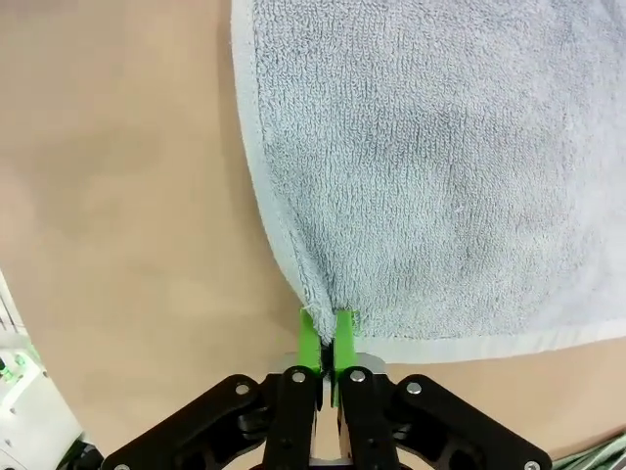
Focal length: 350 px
How much distance separates the camera from the towel at (440, 157)? Answer in a sentence. Answer: The camera depth at the towel at (440, 157) is 119 mm.
Can you tell how far the point at (297, 382) is from the camera? Answer in a sentence. Answer: The point at (297, 382) appears at a camera distance of 101 mm.
What's the depth to the point at (488, 287)? Answer in a sentence. Answer: The camera's distance to the point at (488, 287) comes out to 140 mm.
